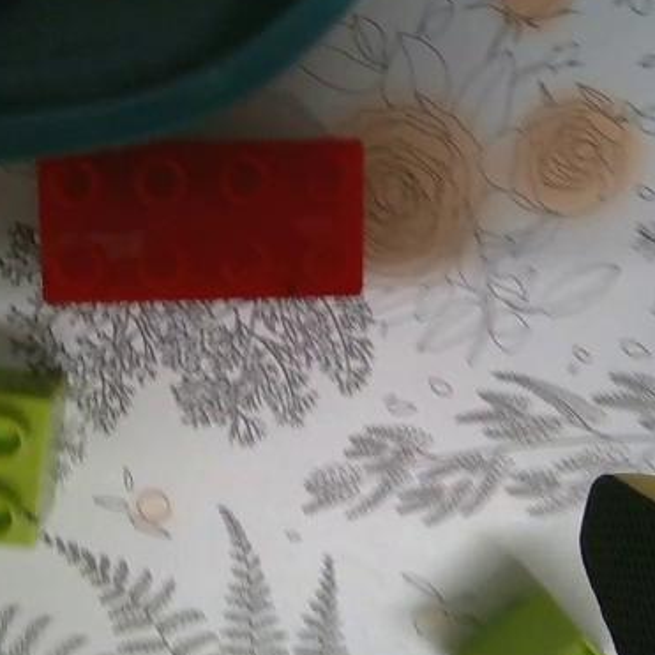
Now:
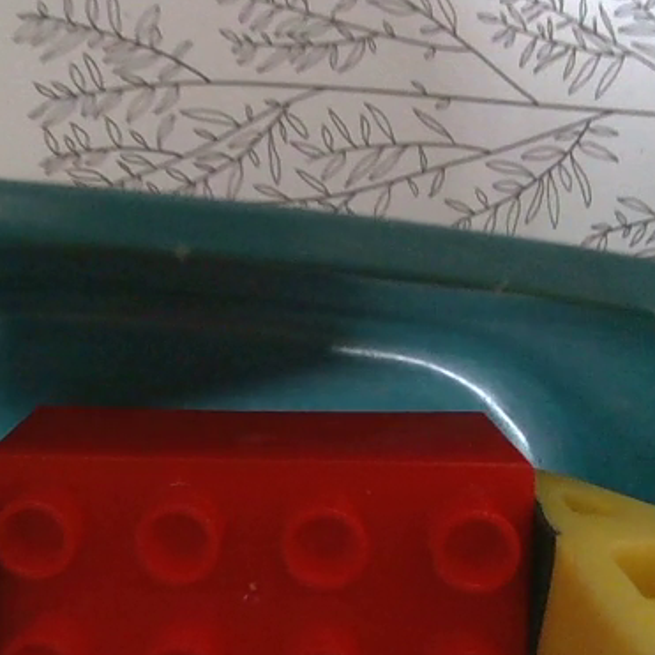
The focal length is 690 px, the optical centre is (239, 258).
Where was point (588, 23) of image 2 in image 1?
out of view
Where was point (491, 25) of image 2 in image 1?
out of view
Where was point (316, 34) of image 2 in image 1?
out of view
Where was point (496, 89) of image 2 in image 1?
out of view
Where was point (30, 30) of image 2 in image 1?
out of view
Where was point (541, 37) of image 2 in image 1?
out of view
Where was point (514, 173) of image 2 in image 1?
out of view
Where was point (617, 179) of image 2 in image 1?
out of view
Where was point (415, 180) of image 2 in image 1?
out of view
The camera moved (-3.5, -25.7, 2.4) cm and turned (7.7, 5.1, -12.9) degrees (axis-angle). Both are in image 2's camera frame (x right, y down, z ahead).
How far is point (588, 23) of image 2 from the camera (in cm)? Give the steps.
Match in image 1: out of view, so can't triangulate
Depth: about 14.1 cm
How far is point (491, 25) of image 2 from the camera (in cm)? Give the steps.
Match in image 1: out of view, so can't triangulate
Depth: about 13.8 cm
